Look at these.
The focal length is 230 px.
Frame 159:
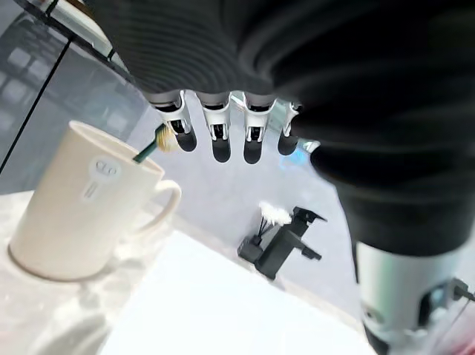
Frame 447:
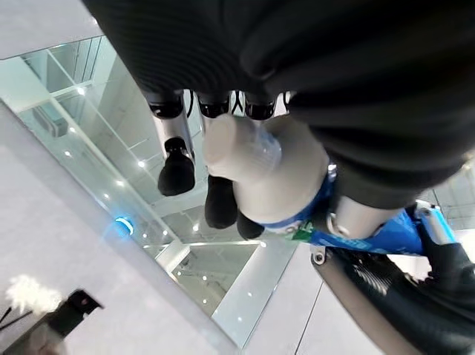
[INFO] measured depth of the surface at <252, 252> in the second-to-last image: 56 cm
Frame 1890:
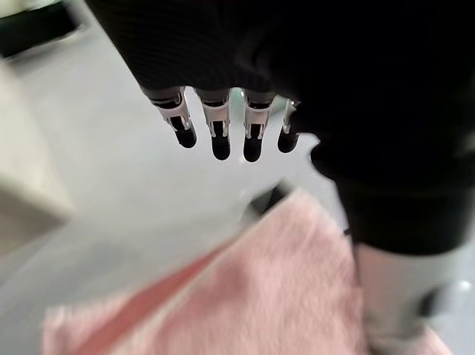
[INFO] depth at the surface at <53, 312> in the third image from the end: 16 cm
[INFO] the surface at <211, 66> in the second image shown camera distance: 7 cm
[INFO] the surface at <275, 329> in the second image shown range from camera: 72 cm
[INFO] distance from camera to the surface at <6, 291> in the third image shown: 27 cm
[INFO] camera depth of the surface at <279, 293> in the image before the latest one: 76 cm
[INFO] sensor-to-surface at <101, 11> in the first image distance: 6 cm
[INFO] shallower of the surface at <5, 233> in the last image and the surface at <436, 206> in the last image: The surface at <436, 206> in the last image
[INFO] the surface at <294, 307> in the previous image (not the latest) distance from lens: 79 cm
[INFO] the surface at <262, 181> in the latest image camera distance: 36 cm
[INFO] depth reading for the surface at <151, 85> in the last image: 9 cm
